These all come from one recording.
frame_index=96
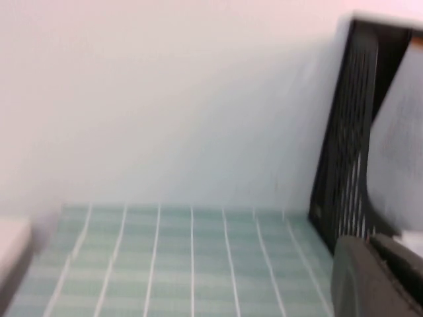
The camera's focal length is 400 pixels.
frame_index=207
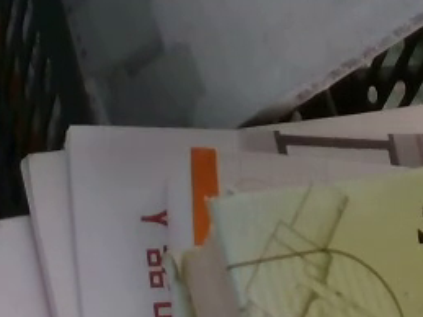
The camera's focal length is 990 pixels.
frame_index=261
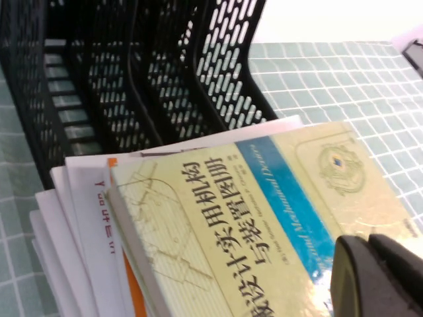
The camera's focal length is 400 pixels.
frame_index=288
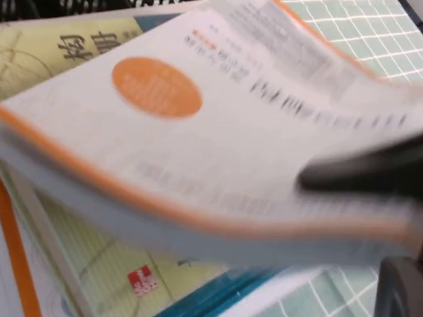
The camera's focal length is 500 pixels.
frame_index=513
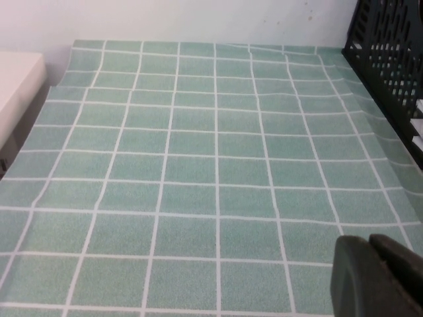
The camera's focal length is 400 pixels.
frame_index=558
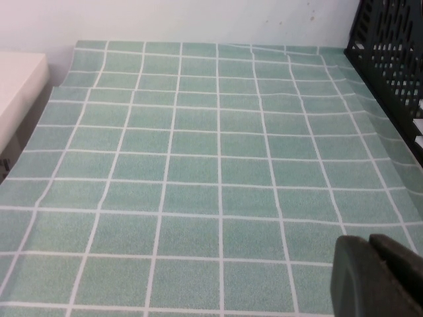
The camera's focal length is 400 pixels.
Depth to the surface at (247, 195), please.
approximately 34.7 centimetres

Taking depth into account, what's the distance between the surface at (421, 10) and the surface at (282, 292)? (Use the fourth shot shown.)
approximately 86.9 centimetres

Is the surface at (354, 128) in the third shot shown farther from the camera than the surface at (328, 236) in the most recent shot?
yes

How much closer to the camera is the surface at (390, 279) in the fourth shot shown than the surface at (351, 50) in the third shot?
79.6 centimetres

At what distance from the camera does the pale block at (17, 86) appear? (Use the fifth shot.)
approximately 46.7 centimetres

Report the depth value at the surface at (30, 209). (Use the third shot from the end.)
approximately 25.7 centimetres

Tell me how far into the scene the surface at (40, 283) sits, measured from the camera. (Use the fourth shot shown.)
approximately 25.6 centimetres

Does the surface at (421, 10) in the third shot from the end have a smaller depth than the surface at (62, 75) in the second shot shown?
no

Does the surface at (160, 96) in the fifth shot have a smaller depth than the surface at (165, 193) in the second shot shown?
no

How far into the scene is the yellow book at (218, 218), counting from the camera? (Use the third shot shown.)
approximately 28.7 centimetres

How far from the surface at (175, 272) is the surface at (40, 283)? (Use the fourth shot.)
approximately 6.8 centimetres

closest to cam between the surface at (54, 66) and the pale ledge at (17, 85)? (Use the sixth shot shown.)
the pale ledge at (17, 85)

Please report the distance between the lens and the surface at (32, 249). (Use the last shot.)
approximately 29.2 centimetres

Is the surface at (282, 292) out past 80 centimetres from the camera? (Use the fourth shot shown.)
no

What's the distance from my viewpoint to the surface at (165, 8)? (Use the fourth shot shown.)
approximately 39.6 centimetres

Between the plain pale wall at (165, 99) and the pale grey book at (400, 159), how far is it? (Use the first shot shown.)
approximately 31.4 centimetres

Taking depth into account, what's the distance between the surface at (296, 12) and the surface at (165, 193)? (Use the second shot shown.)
approximately 7.1 centimetres

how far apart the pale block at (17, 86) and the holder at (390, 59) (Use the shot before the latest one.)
approximately 42.8 centimetres

